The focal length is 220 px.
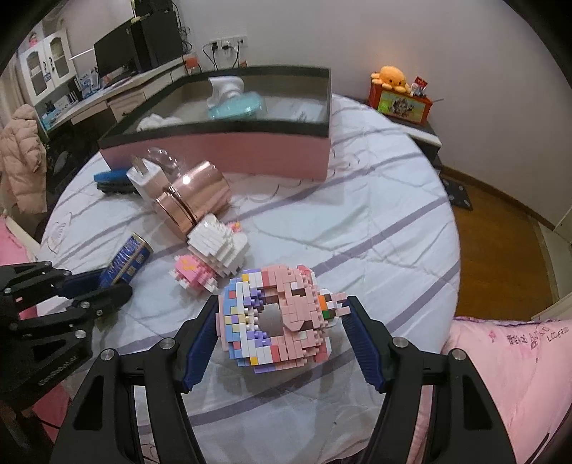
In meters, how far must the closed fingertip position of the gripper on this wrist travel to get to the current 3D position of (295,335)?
0.04

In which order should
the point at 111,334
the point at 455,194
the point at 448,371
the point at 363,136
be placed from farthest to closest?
the point at 455,194
the point at 363,136
the point at 111,334
the point at 448,371

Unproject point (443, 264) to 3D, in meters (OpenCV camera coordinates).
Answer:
(0.130, 0.016, 0.142)

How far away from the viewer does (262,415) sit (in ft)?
0.32

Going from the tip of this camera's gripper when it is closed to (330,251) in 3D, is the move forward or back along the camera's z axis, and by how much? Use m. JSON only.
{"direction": "forward", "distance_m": 0.023}

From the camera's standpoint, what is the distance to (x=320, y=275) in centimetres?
14.3

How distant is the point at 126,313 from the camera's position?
0.13 metres

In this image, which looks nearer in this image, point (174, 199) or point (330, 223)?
point (174, 199)

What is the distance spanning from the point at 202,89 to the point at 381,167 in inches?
13.62

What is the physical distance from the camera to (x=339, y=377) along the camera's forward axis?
0.11m

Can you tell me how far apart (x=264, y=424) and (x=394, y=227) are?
0.550ft

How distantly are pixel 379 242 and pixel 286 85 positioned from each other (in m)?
0.31

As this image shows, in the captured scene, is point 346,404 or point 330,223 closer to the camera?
point 346,404

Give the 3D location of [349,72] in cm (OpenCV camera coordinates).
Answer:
(38.3, -97.3, 91.9)

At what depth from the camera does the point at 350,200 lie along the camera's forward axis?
0.18 meters

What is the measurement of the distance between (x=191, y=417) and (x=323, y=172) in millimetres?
210

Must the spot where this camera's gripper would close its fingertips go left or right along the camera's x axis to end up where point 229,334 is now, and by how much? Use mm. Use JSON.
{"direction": "left", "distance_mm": 23}

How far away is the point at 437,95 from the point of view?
32.72 inches

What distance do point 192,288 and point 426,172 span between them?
0.26 metres

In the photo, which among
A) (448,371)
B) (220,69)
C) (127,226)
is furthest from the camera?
(220,69)

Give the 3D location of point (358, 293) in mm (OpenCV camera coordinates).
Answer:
(50, 31, 135)

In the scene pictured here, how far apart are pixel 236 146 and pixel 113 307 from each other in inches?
6.47

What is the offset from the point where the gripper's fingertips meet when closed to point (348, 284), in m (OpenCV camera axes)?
(0.043, -0.011, 0.009)

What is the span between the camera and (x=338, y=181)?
0.623 feet

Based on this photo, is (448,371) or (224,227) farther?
(224,227)

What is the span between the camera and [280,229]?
0.16 m

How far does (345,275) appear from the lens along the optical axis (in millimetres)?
142
